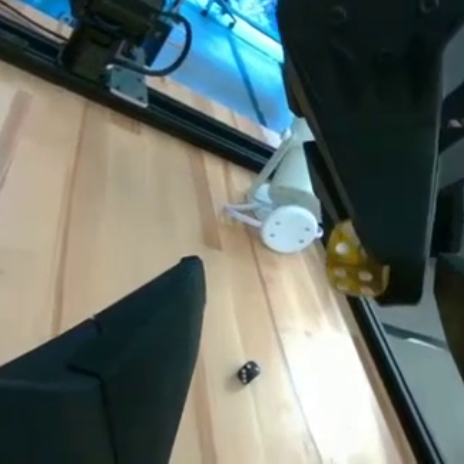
so is the die at <249, 371> left of the tool tip or what
[A] Yes
[B] No
A
Still short of the die at <249, 371> after the jaws advance 100 millimetres straight ahead?
[A] No
[B] Yes
B
Looking through the wrist camera, do I go up or down to face the die at <249, 371> head-on?
[A] up
[B] down
B
